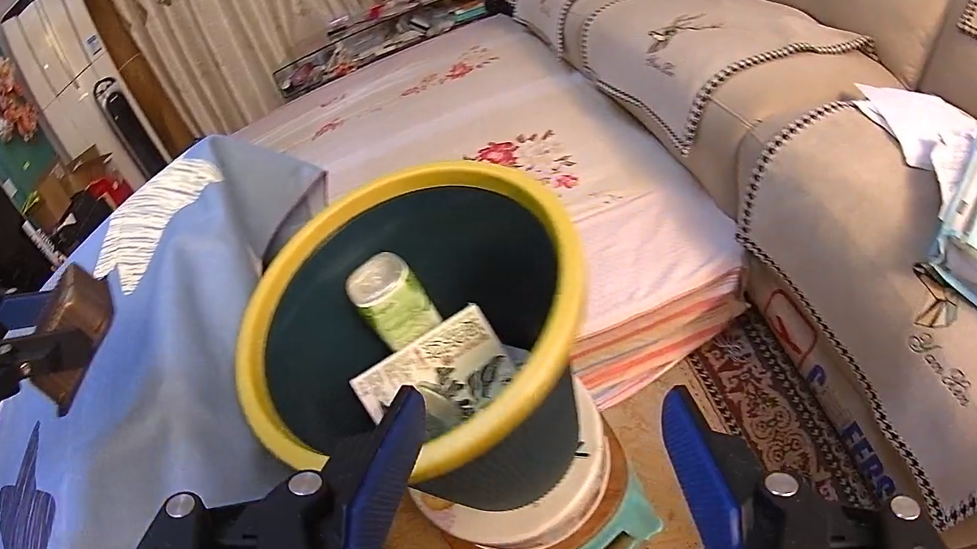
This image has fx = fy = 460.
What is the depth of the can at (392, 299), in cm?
35.2
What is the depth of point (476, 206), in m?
0.324
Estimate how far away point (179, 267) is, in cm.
25.6
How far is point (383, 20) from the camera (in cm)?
200.4
